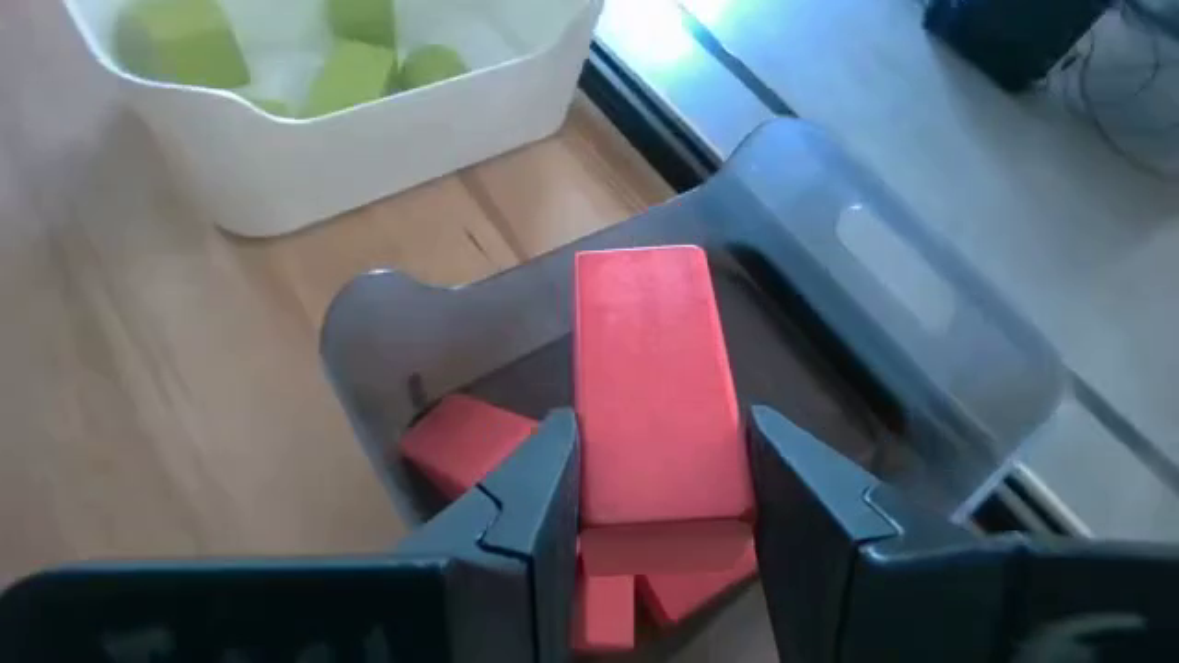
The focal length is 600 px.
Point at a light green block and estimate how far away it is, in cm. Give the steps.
Location: (358, 74)
Opposite edges: (314, 83), (395, 60)
Size in the image = sqrt((395 - 314)^2 + (83 - 60)^2) = 84 px
Actual size ≈ 4.1 cm
Depth = focal length * actual size / size in the image = 600 * 4.1 / 84 = 29.3 cm
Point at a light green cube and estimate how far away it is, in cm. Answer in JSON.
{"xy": [431, 65], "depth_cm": 31.2}
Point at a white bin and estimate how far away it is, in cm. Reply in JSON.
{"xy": [277, 172], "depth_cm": 22.6}
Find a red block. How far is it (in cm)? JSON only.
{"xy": [468, 433], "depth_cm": 20.0}
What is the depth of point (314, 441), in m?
0.216
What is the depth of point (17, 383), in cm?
20.3
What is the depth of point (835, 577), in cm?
6.6
